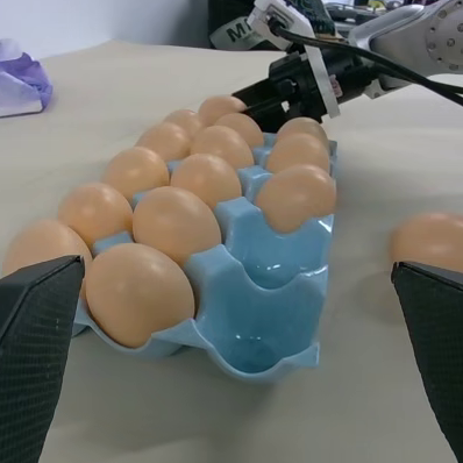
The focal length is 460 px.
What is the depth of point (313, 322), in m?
0.153
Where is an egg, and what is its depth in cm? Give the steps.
Location: (139, 290)
Endpoints: (92, 316), (178, 266)
Apparent size = √((178 - 92)² + (316 - 266)²) = 99 px
Real size ≈ 3.3 cm
Distance from the camera = focal length × real size / apparent size = 460 × 3.3 / 99 = 15.3 cm
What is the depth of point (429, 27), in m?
0.306
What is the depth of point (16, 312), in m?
0.069
